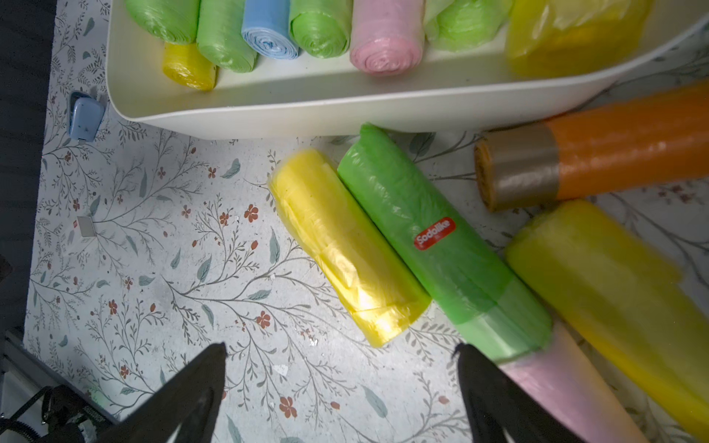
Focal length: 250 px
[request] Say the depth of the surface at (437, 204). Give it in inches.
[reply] Its depth is about 5.9 inches.
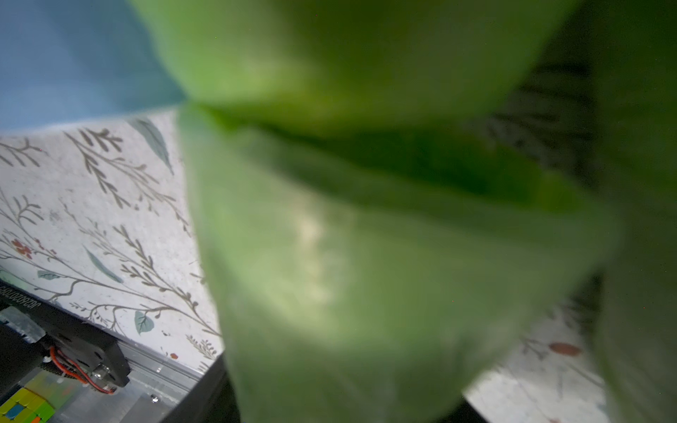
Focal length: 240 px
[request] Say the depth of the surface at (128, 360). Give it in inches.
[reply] Its depth is about 8.2 inches.
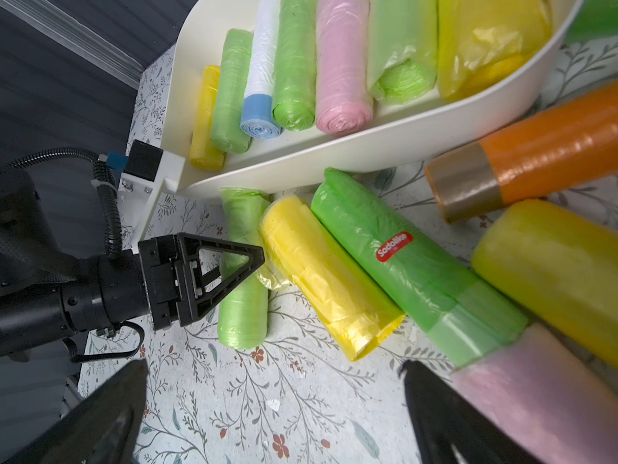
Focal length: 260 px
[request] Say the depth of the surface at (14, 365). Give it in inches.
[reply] Its depth is about 18.0 inches.
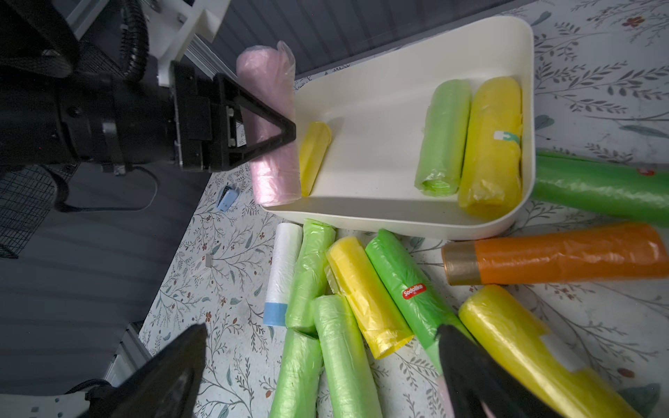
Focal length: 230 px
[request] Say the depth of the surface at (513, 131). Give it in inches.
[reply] Its depth is about 9.9 inches.
